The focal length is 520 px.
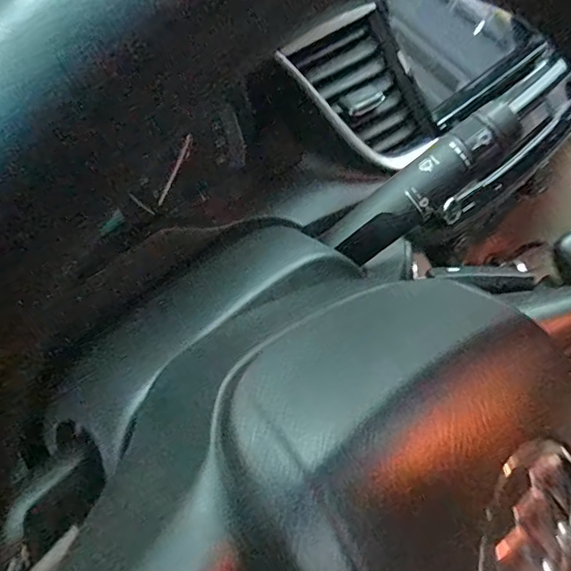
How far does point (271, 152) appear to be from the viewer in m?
0.393

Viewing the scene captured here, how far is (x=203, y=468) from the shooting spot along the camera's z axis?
6.07 inches

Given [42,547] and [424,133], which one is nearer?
[42,547]

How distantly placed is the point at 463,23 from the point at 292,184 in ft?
0.574

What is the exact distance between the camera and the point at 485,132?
0.889 feet

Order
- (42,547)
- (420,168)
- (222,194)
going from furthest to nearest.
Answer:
(222,194) → (420,168) → (42,547)

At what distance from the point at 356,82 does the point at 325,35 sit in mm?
42

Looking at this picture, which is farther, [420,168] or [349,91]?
[349,91]

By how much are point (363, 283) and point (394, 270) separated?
0.043 metres

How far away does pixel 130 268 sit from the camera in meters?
0.309

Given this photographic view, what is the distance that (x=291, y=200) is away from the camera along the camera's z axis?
1.307ft

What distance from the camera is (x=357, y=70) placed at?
38.7 cm

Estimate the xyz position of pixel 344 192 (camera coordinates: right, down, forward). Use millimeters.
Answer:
(46, -72, 401)

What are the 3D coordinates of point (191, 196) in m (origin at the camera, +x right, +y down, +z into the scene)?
(-0.068, -0.064, 0.372)

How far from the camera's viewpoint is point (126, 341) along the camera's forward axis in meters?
0.282

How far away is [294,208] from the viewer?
400mm

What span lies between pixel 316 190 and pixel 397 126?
0.087m

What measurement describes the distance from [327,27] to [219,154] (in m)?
0.117

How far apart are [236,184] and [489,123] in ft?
0.610

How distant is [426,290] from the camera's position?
8.53 inches

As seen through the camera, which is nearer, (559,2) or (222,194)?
(222,194)

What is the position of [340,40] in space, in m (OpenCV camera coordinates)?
(0.039, -0.176, 0.373)

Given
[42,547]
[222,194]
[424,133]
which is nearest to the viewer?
[42,547]
